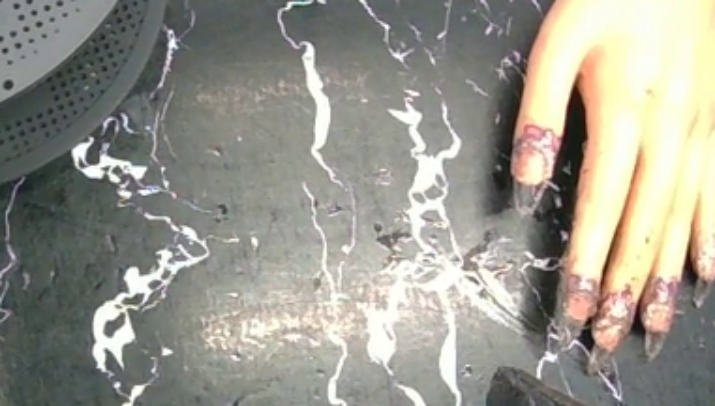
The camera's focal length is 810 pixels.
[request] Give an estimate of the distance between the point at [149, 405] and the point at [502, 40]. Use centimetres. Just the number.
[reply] 21.7
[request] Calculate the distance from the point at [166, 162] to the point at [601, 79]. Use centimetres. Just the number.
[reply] 17.5
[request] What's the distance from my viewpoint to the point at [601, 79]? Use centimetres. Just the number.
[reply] 33.5
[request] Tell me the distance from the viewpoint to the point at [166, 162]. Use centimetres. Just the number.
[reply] 33.2
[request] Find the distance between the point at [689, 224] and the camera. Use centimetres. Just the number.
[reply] 34.2
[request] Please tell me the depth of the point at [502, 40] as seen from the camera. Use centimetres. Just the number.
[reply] 37.4
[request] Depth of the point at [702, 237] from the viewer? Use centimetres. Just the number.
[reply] 34.9
